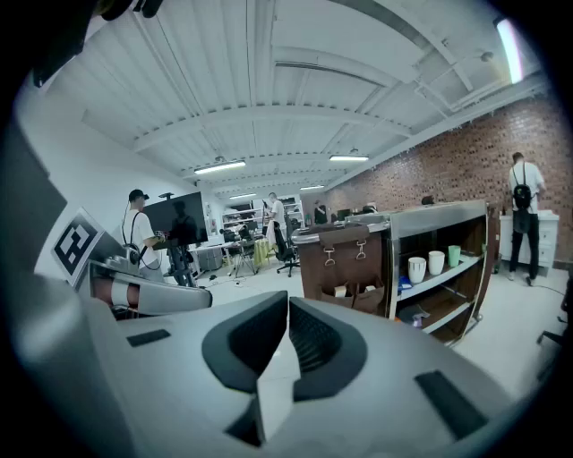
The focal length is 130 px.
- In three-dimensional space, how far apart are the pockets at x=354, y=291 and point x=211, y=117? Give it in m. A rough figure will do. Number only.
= 2.6
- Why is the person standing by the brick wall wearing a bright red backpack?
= The backpack that person is wearing is black, not red.
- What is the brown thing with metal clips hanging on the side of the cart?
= It looks like a brown bag or organizer with pockets.
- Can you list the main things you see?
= People, a cart with shelves, cups, a brown bag, a large dark screen, office chairs, ceiling lights, a brick wall and gripper jaws.
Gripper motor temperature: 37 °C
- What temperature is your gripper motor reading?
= 37 °C
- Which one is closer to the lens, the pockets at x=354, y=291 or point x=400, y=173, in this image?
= pockets at x=354, y=291
